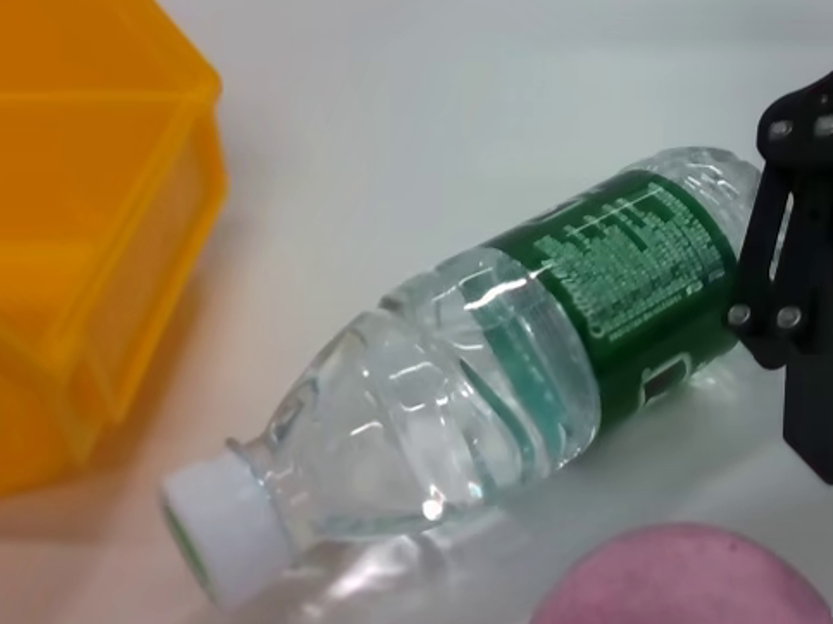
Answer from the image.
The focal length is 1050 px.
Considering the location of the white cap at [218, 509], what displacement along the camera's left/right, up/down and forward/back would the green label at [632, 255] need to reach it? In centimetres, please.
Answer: left: 9.2 / down: 5.3 / back: 4.0
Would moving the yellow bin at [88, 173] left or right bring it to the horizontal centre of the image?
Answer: right
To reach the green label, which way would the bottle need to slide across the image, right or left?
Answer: right
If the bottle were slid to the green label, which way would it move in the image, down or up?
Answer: up
